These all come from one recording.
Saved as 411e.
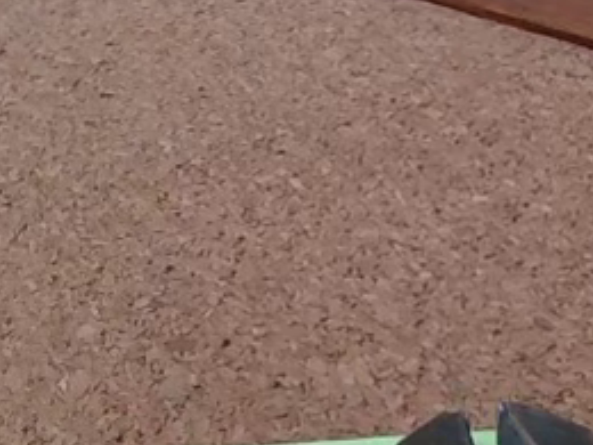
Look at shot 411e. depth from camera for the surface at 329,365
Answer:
about 122 millimeters
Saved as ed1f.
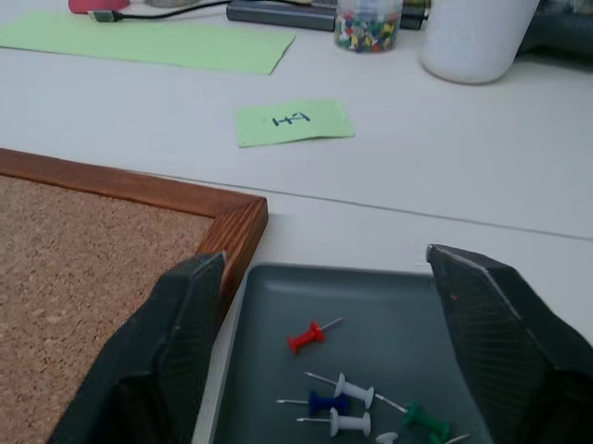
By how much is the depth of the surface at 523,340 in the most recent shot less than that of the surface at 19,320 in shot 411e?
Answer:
77 millimeters
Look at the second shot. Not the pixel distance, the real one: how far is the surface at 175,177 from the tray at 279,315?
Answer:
about 108 millimeters
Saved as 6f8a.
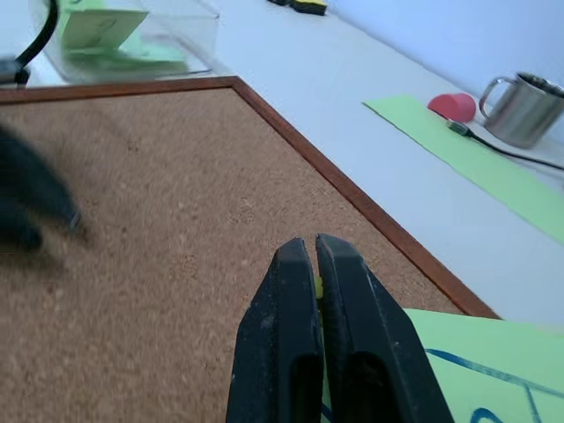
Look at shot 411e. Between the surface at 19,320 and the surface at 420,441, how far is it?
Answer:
about 74 millimeters
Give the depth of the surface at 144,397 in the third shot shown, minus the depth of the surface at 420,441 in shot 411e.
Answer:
39 millimeters
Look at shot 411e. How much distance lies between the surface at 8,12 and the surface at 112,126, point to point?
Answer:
about 58 millimeters
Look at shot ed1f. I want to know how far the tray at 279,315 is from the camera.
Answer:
about 144 millimeters
